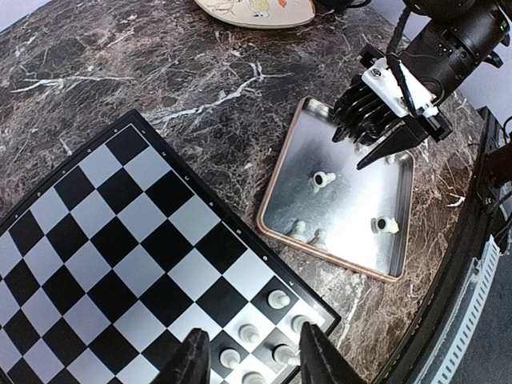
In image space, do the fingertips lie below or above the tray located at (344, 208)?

below

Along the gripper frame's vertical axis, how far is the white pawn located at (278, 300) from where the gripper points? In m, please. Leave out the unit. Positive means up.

-0.080

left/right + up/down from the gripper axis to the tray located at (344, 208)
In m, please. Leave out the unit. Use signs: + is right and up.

[0.097, -0.040]

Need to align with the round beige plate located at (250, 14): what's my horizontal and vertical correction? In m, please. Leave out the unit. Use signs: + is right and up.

[-0.003, 0.186]

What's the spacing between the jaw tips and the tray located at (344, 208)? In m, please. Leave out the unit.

0.213

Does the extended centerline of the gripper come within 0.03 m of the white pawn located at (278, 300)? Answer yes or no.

no

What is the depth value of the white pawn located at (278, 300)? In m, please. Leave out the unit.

0.213

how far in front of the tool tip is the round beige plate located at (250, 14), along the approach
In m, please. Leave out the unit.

0.353

